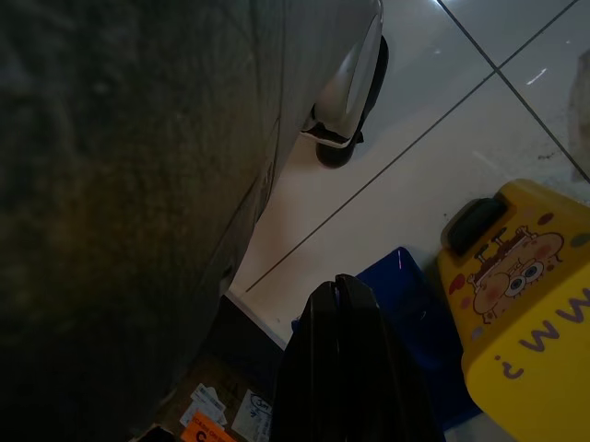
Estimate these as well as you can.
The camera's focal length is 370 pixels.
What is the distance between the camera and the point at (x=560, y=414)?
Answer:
Maybe 375 millimetres.
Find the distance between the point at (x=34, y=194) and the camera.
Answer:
Approximately 68 millimetres.
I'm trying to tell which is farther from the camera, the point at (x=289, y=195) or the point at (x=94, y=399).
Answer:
The point at (x=289, y=195), I'd say.
